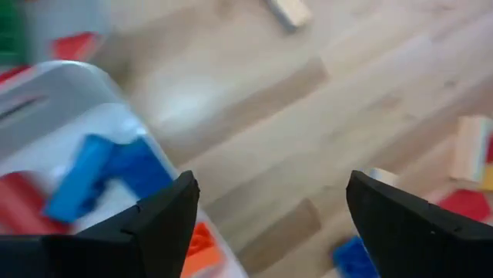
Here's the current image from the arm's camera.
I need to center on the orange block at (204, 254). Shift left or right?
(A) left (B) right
(A)
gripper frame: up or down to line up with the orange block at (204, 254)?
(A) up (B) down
(B)
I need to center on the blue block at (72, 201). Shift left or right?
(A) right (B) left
(B)
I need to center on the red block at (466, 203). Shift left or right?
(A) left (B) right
(B)
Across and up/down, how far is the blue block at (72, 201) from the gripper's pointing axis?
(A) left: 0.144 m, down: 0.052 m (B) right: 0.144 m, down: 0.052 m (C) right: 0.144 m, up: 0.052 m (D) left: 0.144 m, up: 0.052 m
(A)
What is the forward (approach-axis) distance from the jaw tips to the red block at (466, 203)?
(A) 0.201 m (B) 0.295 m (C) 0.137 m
(C)
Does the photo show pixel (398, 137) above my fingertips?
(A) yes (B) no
(A)
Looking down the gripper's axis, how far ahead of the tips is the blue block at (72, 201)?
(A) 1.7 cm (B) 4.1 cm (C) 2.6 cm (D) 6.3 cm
(D)
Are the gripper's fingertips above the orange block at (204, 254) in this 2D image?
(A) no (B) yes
(B)
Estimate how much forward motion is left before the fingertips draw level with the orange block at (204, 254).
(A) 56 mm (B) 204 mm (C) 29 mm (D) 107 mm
(A)
